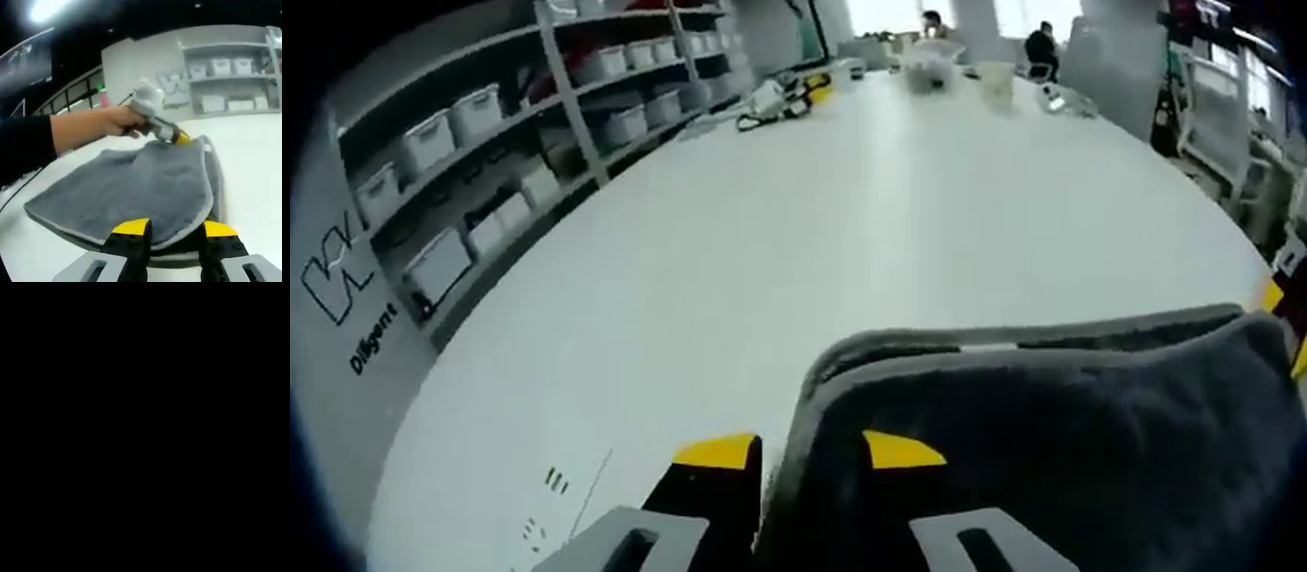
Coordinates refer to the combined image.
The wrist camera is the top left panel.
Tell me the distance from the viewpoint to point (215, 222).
86 millimeters

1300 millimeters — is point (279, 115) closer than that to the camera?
Yes

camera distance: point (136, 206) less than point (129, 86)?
Yes

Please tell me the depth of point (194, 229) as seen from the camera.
89 millimeters

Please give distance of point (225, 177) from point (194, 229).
129 millimeters

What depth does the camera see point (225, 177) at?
184 millimeters

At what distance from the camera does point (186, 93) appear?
2525 millimeters

